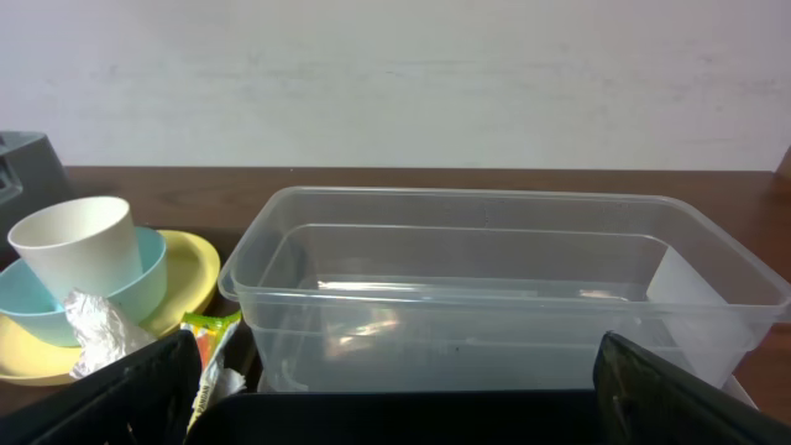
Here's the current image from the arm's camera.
**Question:** Mirror this picture across its vertical midline: is the white tissue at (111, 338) now left or right of centre?
**Answer:** right

**Question:** Is the white tissue closer to the right or left edge of the photo?
**Answer:** left

**Question:** If the plain round white cup were removed, would the number of items to the left of the gripper, from the camera's view, go down?
**Answer:** yes

**Question:** If the plain round white cup were knocked straight sideways toward the closer of the photo's left and right edges, which edge would it head for, right or left?
**Answer:** left

